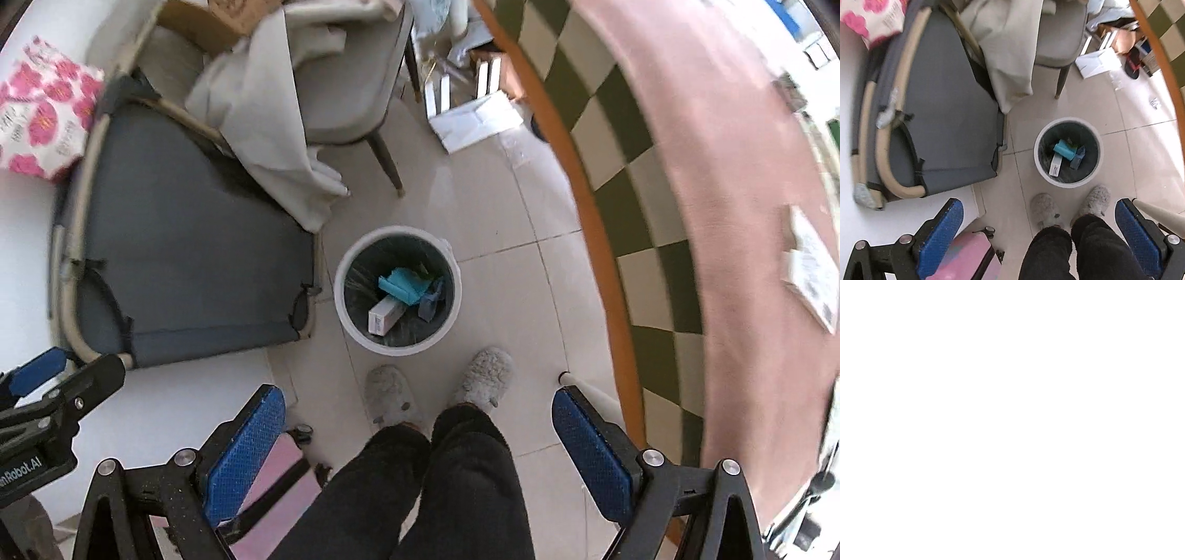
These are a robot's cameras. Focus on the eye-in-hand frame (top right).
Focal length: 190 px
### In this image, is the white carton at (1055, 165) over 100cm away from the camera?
no

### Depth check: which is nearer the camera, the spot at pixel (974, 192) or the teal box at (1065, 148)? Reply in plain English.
The nearer one is the teal box at (1065, 148).

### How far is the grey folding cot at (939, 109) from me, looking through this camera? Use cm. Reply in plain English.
Roughly 37.9cm from the viewpoint.

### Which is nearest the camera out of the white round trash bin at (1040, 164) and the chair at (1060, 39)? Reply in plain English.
The chair is nearer the lens.

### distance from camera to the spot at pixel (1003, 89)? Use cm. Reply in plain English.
I'd estimate 69.7cm.

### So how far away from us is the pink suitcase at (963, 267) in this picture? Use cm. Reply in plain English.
Roughly 51.8cm.

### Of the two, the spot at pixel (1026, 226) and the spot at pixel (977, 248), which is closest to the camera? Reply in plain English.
The spot at pixel (977, 248) is closer.

